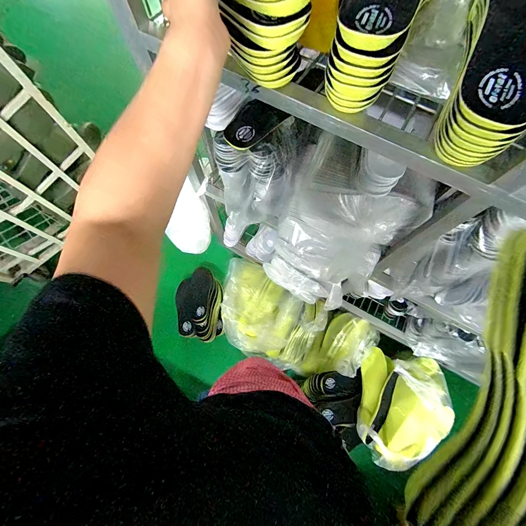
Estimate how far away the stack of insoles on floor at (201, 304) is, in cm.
121.0
